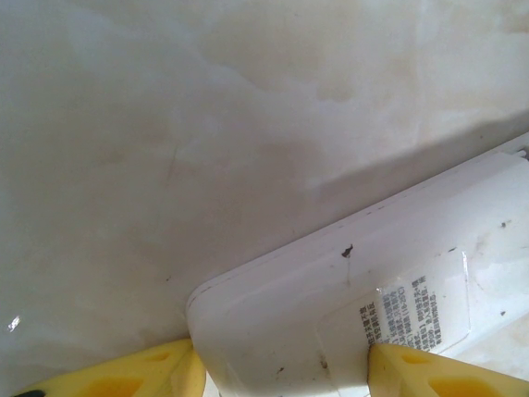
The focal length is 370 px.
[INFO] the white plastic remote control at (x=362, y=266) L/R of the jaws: Right.
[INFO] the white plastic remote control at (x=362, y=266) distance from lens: 8.1 centimeters.
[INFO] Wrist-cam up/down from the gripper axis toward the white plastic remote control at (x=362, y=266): Up.
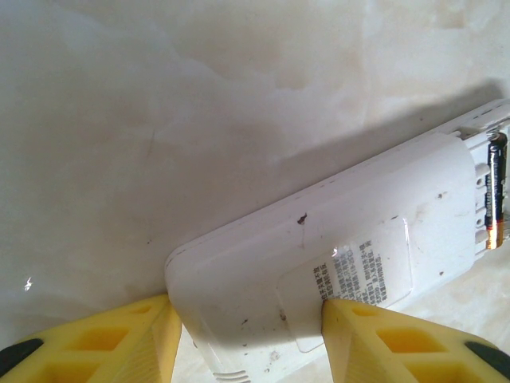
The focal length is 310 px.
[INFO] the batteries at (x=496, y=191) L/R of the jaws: Right.
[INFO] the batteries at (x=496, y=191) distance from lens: 10.1 centimeters.
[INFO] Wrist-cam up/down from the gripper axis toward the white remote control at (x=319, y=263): Up.
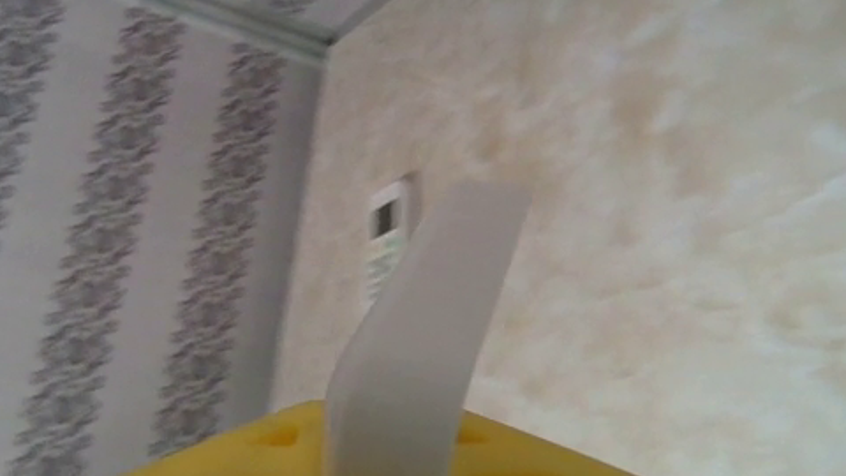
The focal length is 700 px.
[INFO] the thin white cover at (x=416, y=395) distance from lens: 5.5 centimeters.
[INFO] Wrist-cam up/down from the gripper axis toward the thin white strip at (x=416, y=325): Up.
